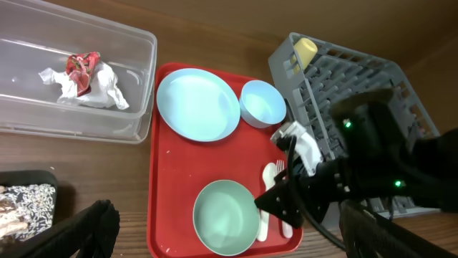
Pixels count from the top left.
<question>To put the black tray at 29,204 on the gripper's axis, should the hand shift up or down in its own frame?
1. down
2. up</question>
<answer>1.</answer>
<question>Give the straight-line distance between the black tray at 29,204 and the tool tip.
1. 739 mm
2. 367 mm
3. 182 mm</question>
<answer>2.</answer>
